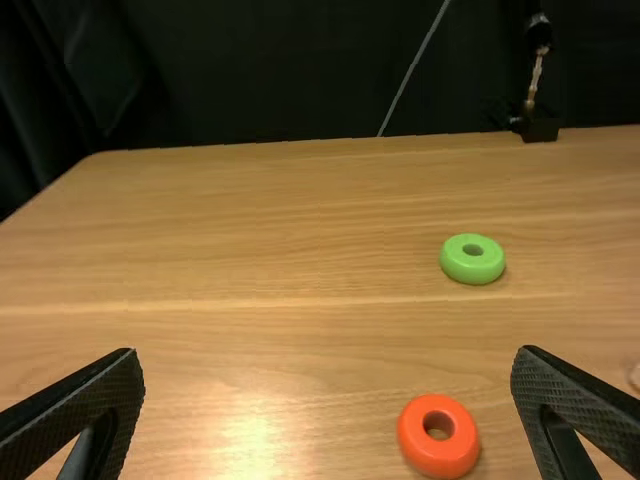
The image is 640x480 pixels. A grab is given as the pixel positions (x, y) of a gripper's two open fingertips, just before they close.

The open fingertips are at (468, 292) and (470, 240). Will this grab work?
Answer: Yes

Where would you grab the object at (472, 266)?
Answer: [[427, 256], [517, 273]]

